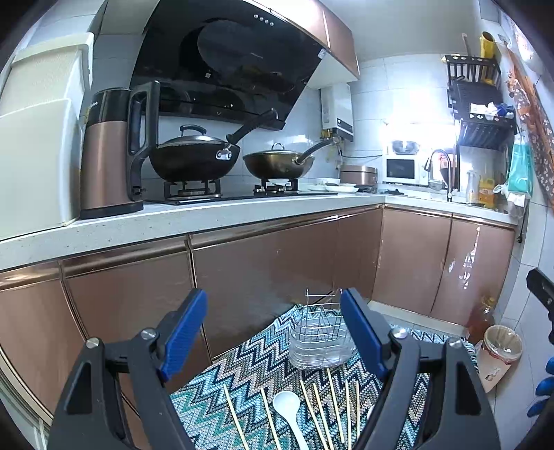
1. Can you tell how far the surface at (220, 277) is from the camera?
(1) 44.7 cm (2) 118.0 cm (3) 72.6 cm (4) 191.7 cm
1
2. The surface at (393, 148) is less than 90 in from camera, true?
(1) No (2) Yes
2
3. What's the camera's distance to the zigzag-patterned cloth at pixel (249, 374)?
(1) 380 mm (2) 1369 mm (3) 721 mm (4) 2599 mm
1
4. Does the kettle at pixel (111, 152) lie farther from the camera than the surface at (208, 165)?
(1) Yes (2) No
2
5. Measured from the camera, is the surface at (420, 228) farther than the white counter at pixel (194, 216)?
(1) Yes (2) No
1
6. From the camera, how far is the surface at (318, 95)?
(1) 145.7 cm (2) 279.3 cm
1
